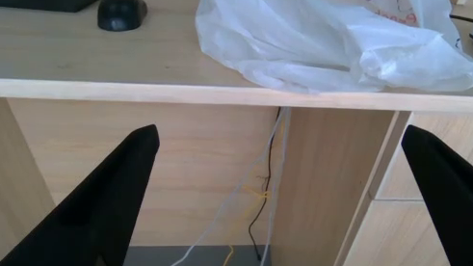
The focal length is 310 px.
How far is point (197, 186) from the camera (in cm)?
101.1
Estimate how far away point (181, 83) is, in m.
0.28
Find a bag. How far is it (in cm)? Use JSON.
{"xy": [327, 21], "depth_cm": 23.0}
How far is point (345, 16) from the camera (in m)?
0.22
